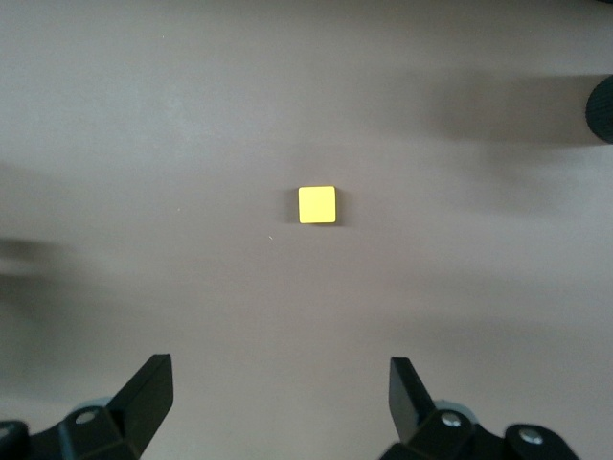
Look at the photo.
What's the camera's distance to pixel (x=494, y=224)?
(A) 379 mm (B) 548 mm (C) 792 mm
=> B
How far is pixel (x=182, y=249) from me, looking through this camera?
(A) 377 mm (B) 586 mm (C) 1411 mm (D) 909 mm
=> B
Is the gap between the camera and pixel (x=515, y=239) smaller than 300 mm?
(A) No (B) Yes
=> A
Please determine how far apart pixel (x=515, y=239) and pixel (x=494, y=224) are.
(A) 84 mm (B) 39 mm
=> B
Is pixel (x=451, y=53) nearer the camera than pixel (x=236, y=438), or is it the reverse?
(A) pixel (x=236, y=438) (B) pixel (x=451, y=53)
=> B
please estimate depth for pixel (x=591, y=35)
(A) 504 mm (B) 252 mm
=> A
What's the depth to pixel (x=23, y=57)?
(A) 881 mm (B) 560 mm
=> B
